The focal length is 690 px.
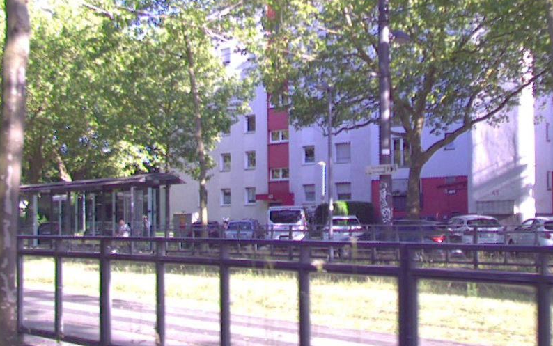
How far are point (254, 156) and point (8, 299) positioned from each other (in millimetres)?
46729

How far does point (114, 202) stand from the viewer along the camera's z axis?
73069 mm

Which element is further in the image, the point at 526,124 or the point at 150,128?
the point at 150,128

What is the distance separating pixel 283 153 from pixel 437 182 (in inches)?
504

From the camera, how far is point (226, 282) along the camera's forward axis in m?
15.3

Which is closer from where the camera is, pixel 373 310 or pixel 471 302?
pixel 373 310

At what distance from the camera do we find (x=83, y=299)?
374 inches

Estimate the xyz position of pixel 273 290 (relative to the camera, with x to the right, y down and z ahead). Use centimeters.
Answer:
(-5, 227, 1373)

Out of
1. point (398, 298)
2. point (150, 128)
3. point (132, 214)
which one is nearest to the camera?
point (398, 298)

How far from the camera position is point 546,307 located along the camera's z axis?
10.0 m

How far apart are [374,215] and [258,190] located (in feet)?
34.5

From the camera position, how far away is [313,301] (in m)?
10.9

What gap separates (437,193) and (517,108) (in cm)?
903

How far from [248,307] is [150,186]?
14132mm

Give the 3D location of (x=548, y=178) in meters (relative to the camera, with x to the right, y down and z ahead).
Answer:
(15.78, 0.31, 39.39)

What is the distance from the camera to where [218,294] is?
12.5 meters

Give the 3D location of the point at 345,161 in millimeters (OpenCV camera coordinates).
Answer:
(4932, -757, 48838)

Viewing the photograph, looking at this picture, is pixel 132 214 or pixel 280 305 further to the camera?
pixel 132 214

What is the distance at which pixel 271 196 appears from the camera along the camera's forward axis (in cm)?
5150

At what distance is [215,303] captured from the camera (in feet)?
37.0

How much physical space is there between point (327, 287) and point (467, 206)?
30808mm

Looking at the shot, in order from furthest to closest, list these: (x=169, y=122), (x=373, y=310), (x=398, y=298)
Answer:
1. (x=169, y=122)
2. (x=398, y=298)
3. (x=373, y=310)

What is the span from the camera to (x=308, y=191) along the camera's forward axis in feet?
166
